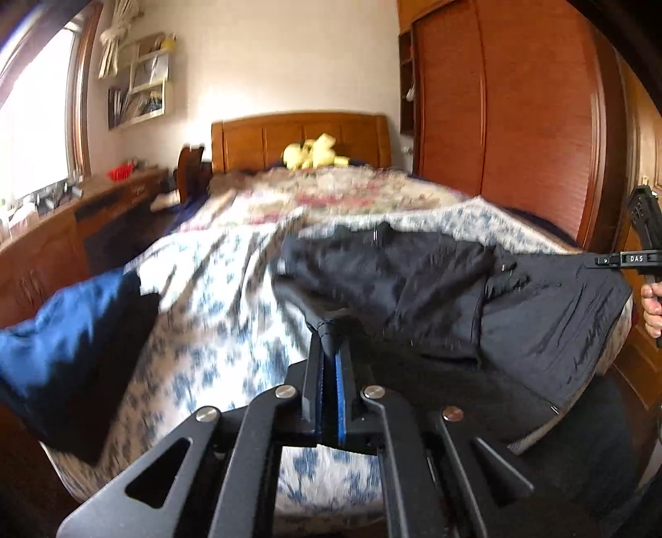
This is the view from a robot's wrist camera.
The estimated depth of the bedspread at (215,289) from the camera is 496 mm.
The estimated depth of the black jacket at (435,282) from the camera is 440 mm.
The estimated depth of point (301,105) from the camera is 1745 mm.
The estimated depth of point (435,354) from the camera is 297 mm.
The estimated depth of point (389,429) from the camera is 60 mm.
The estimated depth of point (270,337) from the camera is 372 mm.
